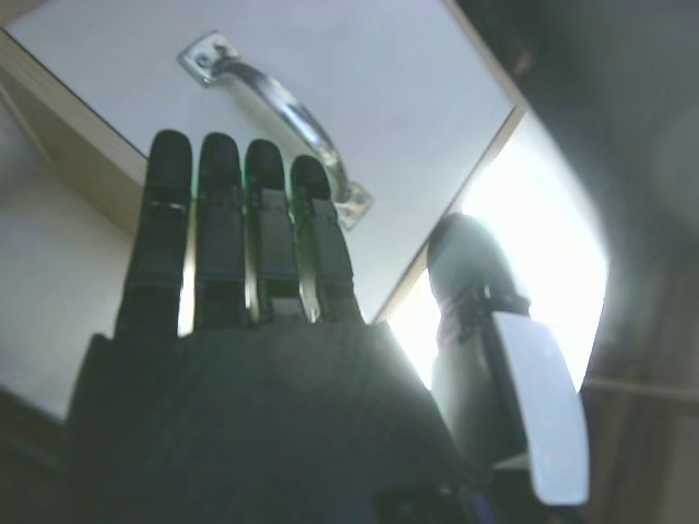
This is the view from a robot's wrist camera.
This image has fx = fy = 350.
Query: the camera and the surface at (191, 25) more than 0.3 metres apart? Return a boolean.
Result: false
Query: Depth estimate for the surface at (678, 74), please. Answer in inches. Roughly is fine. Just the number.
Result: 23
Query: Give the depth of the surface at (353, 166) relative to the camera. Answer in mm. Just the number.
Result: 237
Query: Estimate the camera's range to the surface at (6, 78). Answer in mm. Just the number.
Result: 152
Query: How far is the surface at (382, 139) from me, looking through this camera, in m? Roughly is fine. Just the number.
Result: 0.25
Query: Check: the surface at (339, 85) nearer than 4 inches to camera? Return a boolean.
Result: false
